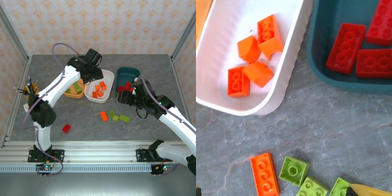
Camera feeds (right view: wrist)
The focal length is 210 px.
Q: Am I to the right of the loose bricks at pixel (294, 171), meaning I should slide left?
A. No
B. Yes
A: A. No
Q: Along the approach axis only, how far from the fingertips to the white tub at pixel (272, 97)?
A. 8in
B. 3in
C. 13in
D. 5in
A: A. 8in
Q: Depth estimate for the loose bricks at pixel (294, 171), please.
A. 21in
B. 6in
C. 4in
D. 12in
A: D. 12in
